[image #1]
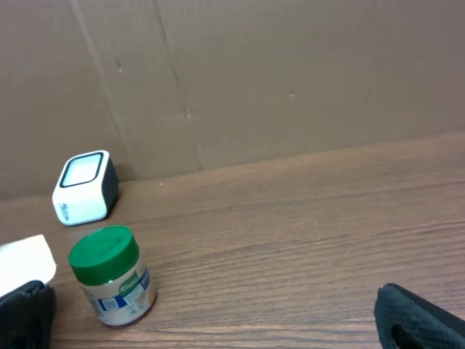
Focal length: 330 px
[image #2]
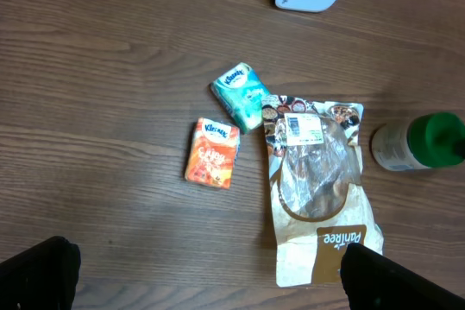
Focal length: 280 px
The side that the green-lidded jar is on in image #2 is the right.
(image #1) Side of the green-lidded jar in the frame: left.
